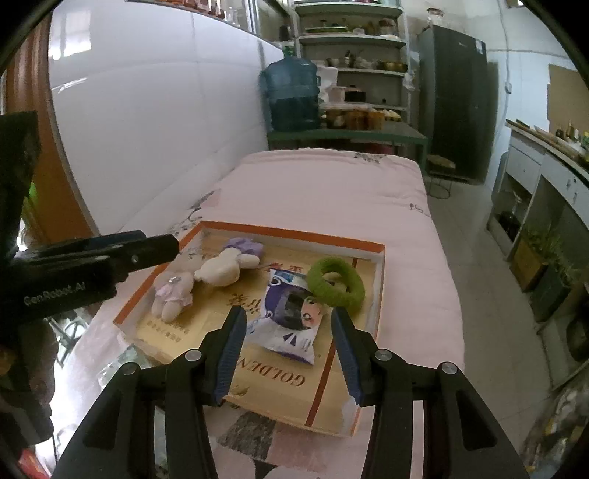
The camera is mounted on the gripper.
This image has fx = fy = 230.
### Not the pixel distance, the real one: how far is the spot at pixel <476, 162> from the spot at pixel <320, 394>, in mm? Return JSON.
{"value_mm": 2468}

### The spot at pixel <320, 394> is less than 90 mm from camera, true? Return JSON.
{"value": false}

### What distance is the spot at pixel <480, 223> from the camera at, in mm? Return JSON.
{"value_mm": 1206}

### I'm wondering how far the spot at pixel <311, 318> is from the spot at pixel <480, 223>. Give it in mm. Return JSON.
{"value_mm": 1692}

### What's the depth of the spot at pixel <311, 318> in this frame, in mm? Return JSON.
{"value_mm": 211}

